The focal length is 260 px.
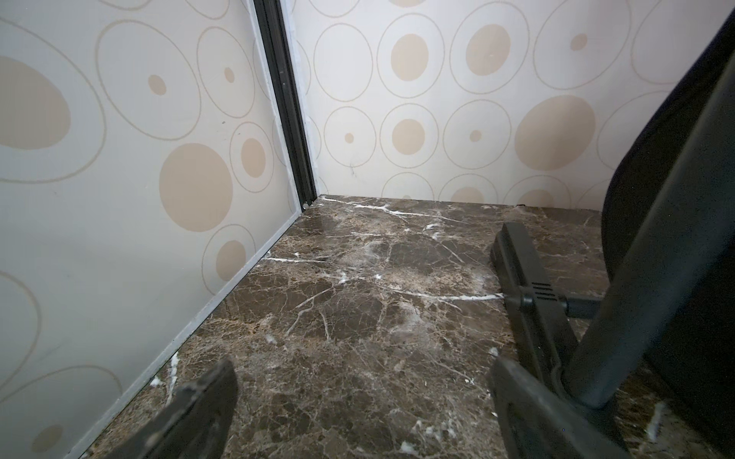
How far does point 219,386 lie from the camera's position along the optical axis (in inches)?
3.30

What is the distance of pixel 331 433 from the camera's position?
0.605 feet

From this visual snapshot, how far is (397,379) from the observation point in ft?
0.69

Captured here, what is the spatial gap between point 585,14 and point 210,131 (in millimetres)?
501

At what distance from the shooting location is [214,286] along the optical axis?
0.36 metres

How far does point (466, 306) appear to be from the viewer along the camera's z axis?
0.27 meters

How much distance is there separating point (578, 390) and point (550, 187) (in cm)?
36.7

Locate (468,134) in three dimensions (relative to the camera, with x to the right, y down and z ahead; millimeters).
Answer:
(173, -148, 428)

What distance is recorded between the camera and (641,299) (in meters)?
0.12

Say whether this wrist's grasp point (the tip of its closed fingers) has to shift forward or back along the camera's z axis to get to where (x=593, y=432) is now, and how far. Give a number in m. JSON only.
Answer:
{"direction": "back", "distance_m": 0.033}

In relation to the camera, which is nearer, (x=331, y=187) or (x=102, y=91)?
(x=102, y=91)

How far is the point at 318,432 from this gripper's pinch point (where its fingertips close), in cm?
13.1

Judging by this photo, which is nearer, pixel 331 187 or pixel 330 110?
pixel 330 110

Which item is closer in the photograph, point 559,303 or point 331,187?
point 559,303

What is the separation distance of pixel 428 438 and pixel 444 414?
0.79 inches

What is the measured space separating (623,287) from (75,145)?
38.9 centimetres

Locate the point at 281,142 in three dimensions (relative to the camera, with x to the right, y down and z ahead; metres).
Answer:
(-0.157, -0.153, 0.488)

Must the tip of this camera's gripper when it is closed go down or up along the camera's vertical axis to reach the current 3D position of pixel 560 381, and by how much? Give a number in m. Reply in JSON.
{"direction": "down", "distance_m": 0.043}

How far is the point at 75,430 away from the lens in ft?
0.75

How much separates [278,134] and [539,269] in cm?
44.9

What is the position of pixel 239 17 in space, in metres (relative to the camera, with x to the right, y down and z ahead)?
(-0.180, -0.286, 0.369)

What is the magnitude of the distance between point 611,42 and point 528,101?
10.2 centimetres

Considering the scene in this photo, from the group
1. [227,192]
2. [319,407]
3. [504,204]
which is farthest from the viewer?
[504,204]

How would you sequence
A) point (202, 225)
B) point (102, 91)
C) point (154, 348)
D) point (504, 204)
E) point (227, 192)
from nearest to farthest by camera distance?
point (102, 91) < point (154, 348) < point (202, 225) < point (227, 192) < point (504, 204)

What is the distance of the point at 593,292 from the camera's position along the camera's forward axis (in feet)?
0.88

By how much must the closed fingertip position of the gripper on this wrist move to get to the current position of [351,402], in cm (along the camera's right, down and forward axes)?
(-1.0, 7.6, 10.5)

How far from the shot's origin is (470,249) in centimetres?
34.0
